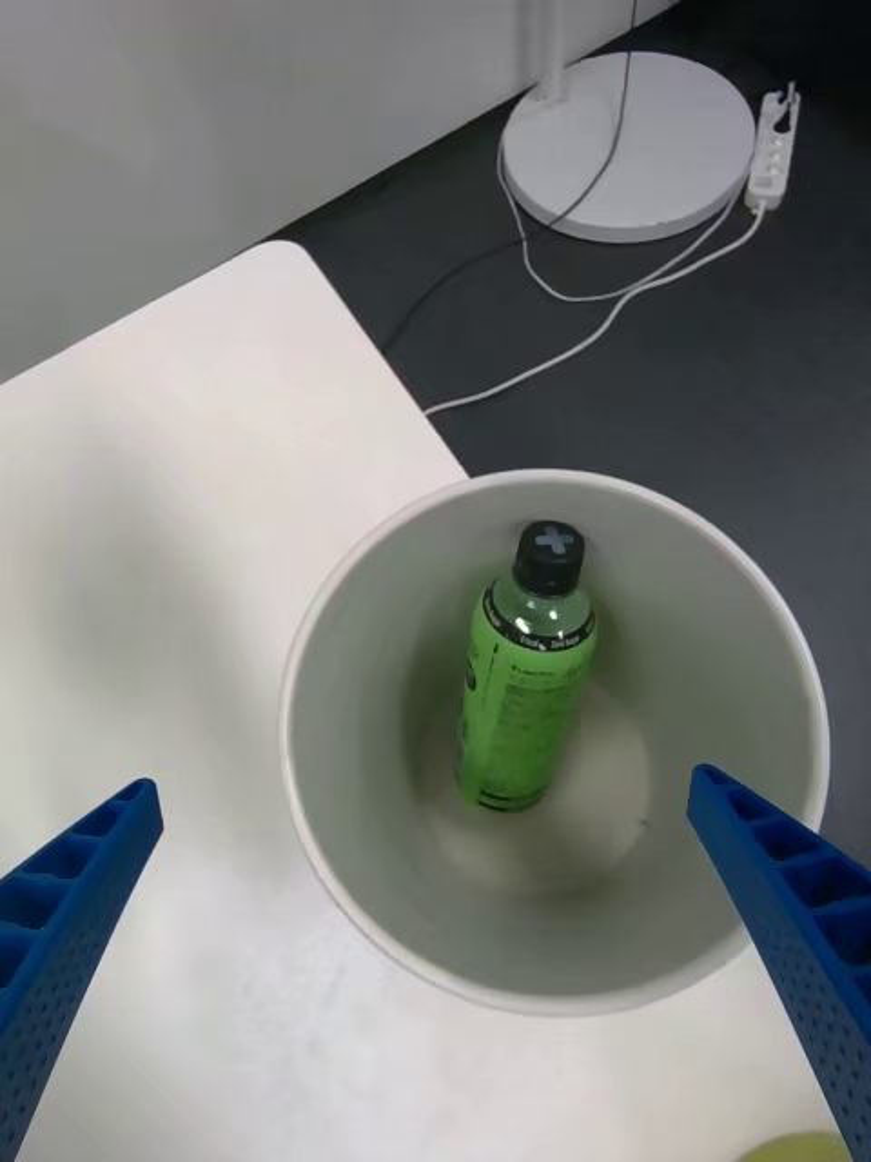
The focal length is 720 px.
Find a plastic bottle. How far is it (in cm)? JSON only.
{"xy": [523, 699], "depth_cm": 35.0}
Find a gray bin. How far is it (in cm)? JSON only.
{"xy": [363, 727], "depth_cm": 37.7}
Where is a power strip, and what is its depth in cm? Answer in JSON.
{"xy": [777, 146], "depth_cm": 159.2}
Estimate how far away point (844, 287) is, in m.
1.465
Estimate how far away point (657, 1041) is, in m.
0.423
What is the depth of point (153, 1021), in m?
0.462
